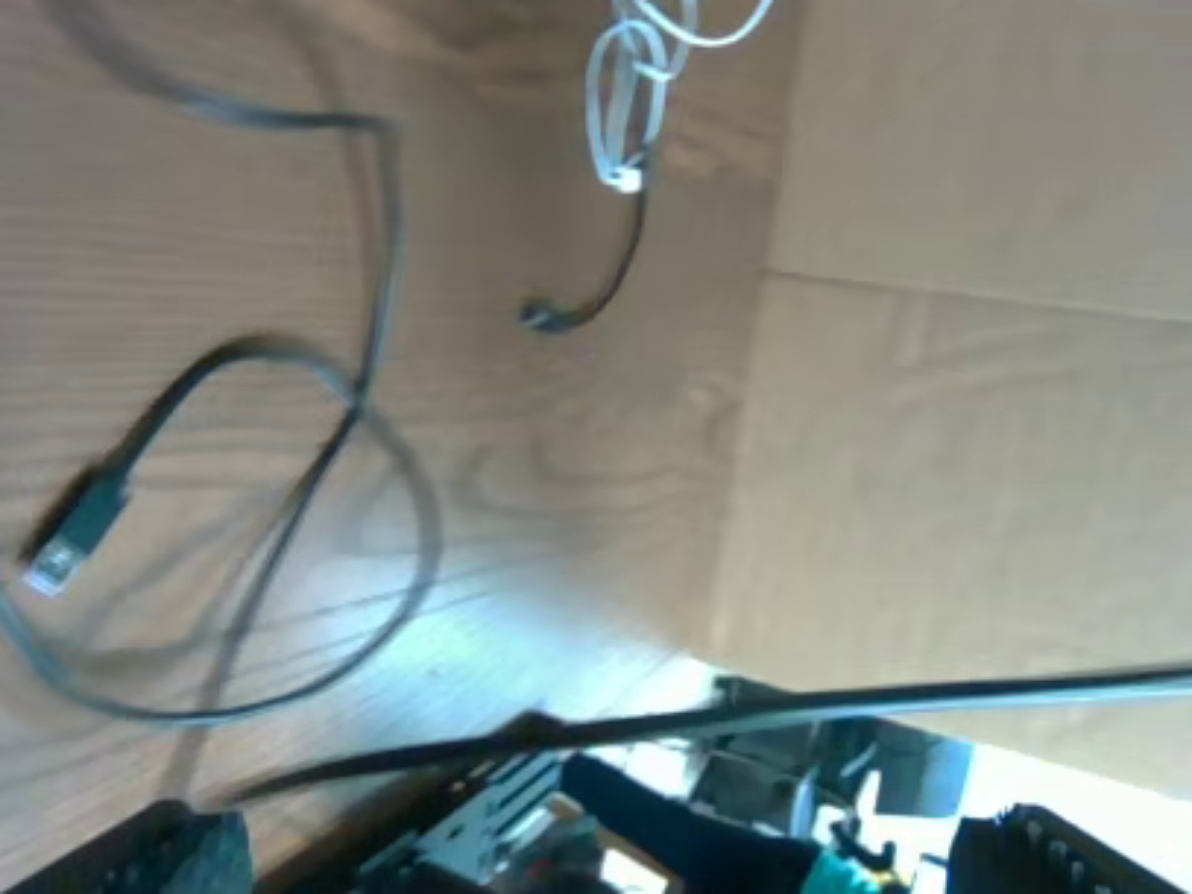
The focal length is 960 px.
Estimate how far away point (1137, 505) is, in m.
0.793
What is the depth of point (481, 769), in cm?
59.3
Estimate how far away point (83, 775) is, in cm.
34.7
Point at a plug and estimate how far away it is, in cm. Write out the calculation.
Position in the image: (83, 514)
Edges: (30, 585), (114, 473)
Span in pixels = √((114 - 30)² + (585 - 473)²) = 140 px
Real span ≈ 4.5 cm
Depth = focal length × real span / span in pixels = 960 × 4.5 / 140 = 30.9 cm
